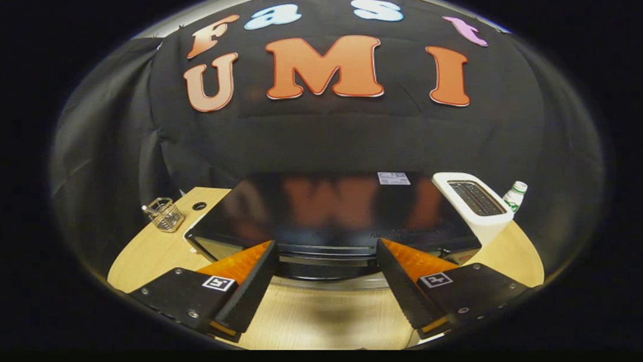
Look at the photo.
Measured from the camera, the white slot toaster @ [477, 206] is 27.1 cm away.
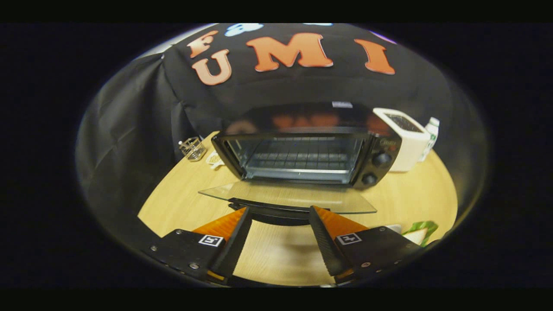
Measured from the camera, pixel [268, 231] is 26.9 cm away.
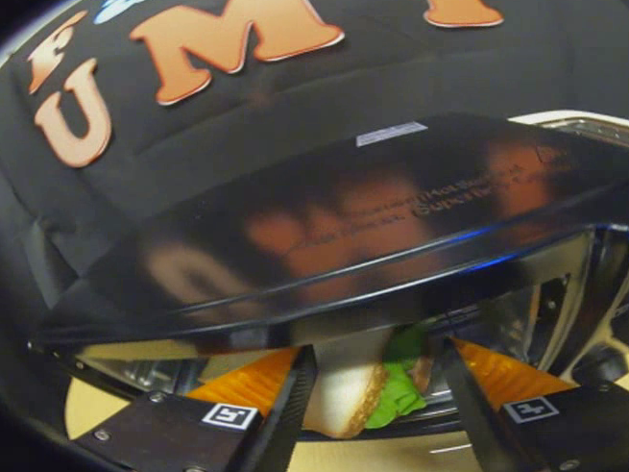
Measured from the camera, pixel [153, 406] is 7.4 cm away.
